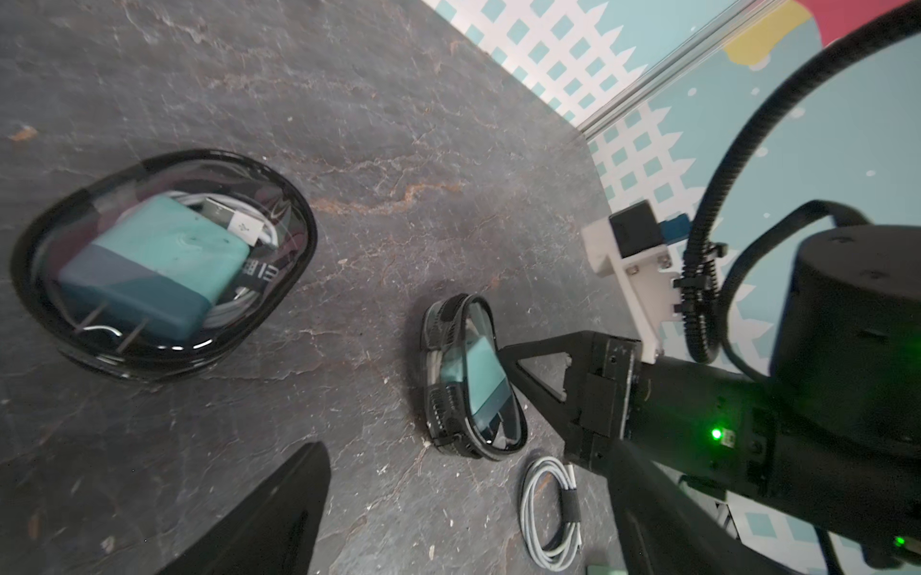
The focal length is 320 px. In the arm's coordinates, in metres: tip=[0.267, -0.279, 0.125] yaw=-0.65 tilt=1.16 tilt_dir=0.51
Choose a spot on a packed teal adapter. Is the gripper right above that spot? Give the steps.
Packed teal adapter: at (158, 268)
Going straight down, the gripper lands at: (315, 469)
Offset right in the picture ≈ -0.089 m
Offset up in the picture ≈ 0.062 m
Picture right, in the arm's axes = (cos(yaw), sin(yaw)) = (cos(-0.65), sin(-0.65)) = (0.796, -0.605)
Picture up, in the arm's axes = (-sin(yaw), cos(yaw)) = (0.605, 0.796)
Move = offset right · picture right + offset up · picture up = -0.089 · (0.796, -0.605) + 0.062 · (0.605, 0.796) = (-0.033, 0.103) m
Target = tip + move = (0.267, -0.279) + (-0.033, 0.103) = (0.234, -0.176) m
Length of the move = √((-0.033)² + 0.103²) = 0.108 m
Lined up (within 0.02 m)? 0.108 ≥ 0.02, so no
